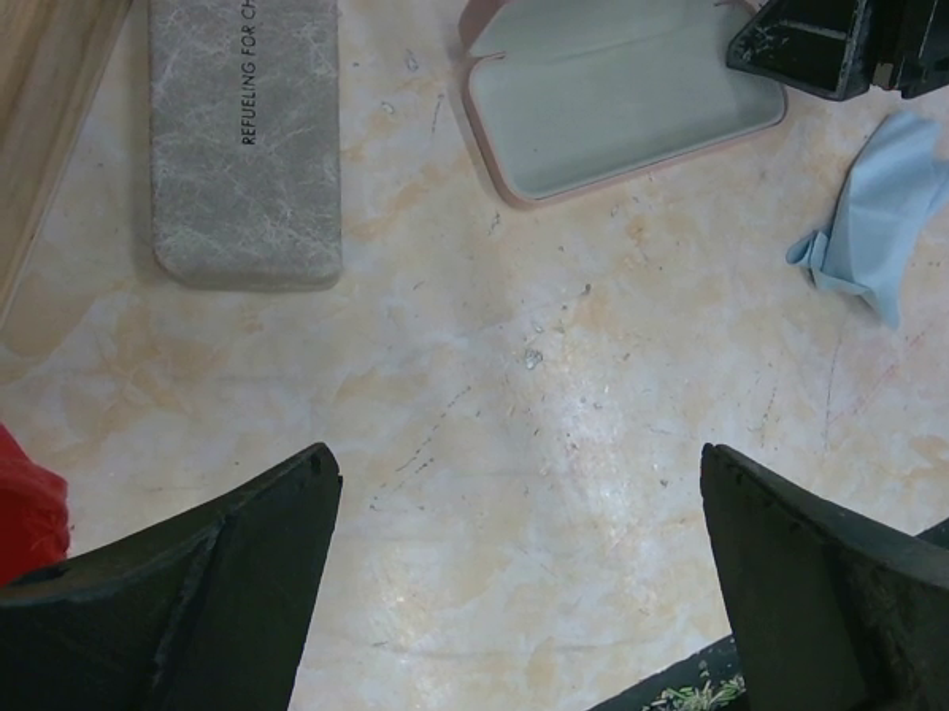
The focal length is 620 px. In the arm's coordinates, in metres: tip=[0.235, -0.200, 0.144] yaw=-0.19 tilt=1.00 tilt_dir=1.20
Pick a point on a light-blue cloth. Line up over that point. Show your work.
Light-blue cloth: at (897, 186)
Going straight down, the gripper lands at: (444, 455)
Offset right in the image ≈ 0.252 m
Offset up in the image ≈ 0.148 m
Image right, in the arm's axes = (cos(yaw), sin(yaw)) = (cos(-0.19), sin(-0.19)) = (0.982, -0.189)
Image up, in the arm's axes = (-sin(yaw), cos(yaw)) = (0.189, 0.982)
Move = offset right * image right + offset up * image up = 0.252 * (0.982, -0.189) + 0.148 * (0.189, 0.982) = (0.275, 0.098) m
Goal = tip + move = (0.235, -0.200) + (0.275, 0.098) = (0.510, -0.102) m
Length of the move = sqrt(0.275^2 + 0.098^2) = 0.292 m
Lined up before moving (within 0.02 m)? 0.292 >= 0.02, so no
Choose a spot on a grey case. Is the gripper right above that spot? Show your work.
Grey case: at (245, 70)
Going straight down, the gripper lands at: (444, 455)
Offset right in the image ≈ -0.082 m
Offset up in the image ≈ 0.142 m
Image right, in the arm's axes = (cos(yaw), sin(yaw)) = (cos(-0.19), sin(-0.19)) = (0.982, -0.189)
Image up, in the arm's axes = (-sin(yaw), cos(yaw)) = (0.189, 0.982)
Move = offset right * image right + offset up * image up = -0.082 * (0.982, -0.189) + 0.142 * (0.189, 0.982) = (-0.054, 0.155) m
Goal = tip + move = (0.235, -0.200) + (-0.054, 0.155) = (0.181, -0.045) m
Length of the move = sqrt((-0.054)^2 + 0.155^2) = 0.164 m
Lined up (within 0.02 m)? 0.164 >= 0.02, so no
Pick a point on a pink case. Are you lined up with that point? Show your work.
Pink case: at (470, 24)
Going straight down, the gripper lands at: (444, 455)
Offset right in the image ≈ 0.003 m
Offset up in the image ≈ 0.176 m
Image right, in the arm's axes = (cos(yaw), sin(yaw)) = (cos(-0.19), sin(-0.19)) = (0.982, -0.189)
Image up, in the arm's axes = (-sin(yaw), cos(yaw)) = (0.189, 0.982)
Move = offset right * image right + offset up * image up = 0.003 * (0.982, -0.189) + 0.176 * (0.189, 0.982) = (0.036, 0.172) m
Goal = tip + move = (0.235, -0.200) + (0.036, 0.172) = (0.271, -0.028) m
Length of the move = sqrt(0.036^2 + 0.172^2) = 0.176 m
Lined up (within 0.02 m)? 0.176 >= 0.02, so no
